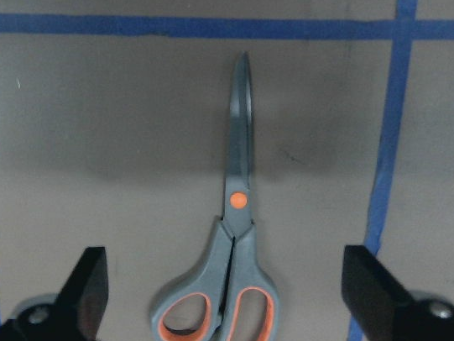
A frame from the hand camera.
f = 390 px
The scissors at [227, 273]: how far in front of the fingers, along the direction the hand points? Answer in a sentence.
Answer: Moving straight along its axis, the tool tip reaches the level of the scissors at [227, 273] after 7.7 cm.
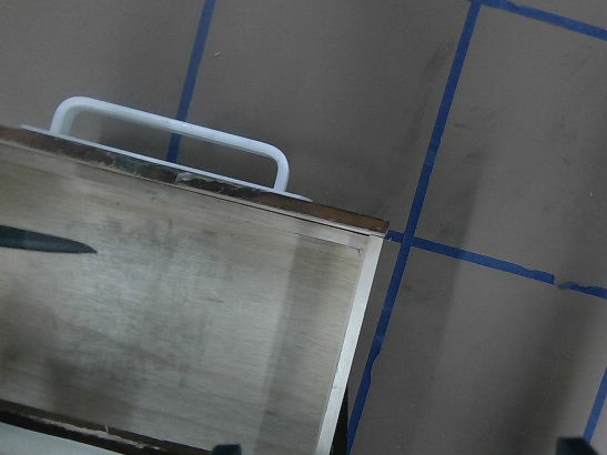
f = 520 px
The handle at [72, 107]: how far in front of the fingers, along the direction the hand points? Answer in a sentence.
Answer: Moving straight along its axis, the tool tip reaches the level of the handle at [72, 107] after 20.8 cm.
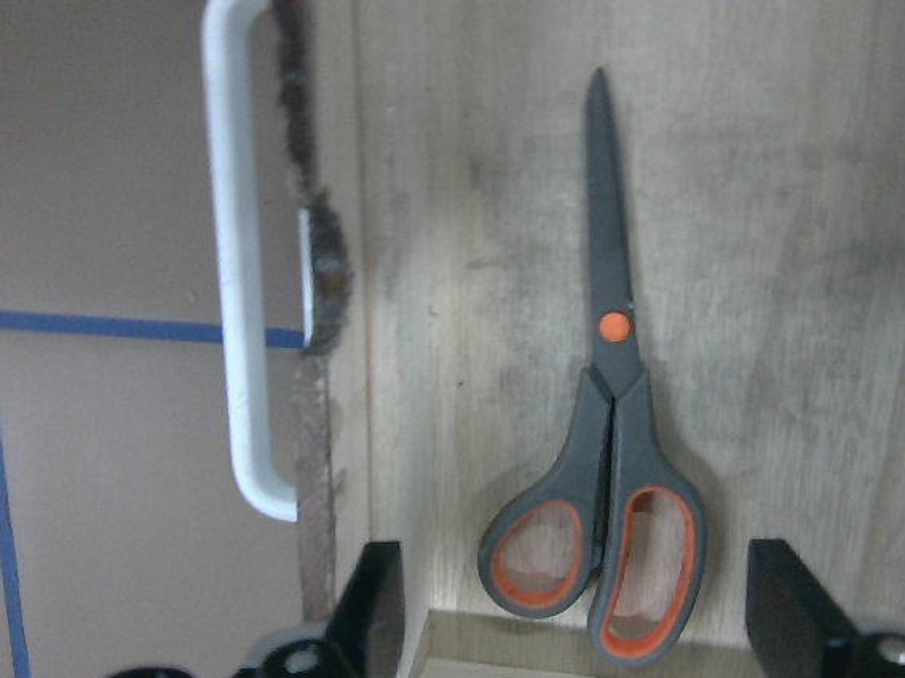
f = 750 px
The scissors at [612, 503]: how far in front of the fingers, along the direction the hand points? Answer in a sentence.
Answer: Moving straight along its axis, the tool tip reaches the level of the scissors at [612, 503] after 10.6 cm.
